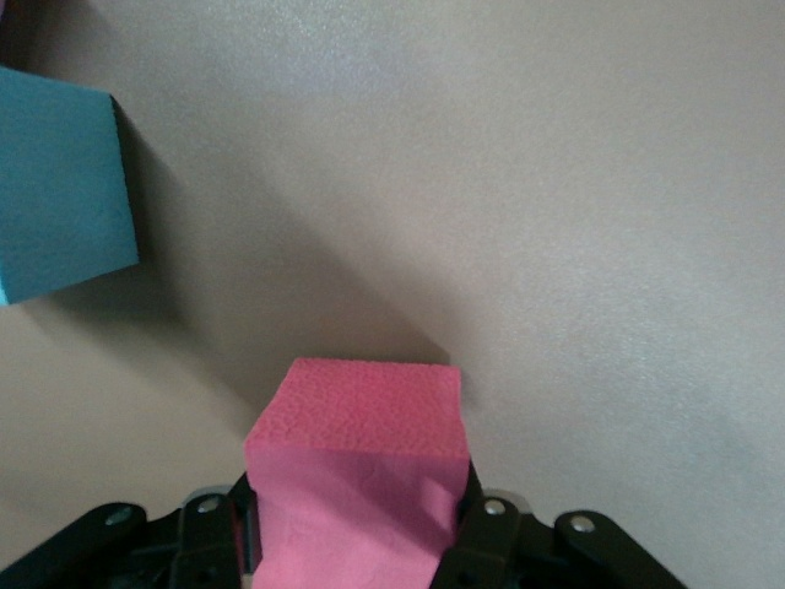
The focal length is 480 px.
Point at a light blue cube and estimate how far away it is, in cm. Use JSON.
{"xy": [61, 184], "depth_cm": 14.0}
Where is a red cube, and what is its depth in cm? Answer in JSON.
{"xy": [358, 473], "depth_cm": 12.3}
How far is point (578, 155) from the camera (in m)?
0.156
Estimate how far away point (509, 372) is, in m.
0.177
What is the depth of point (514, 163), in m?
0.158
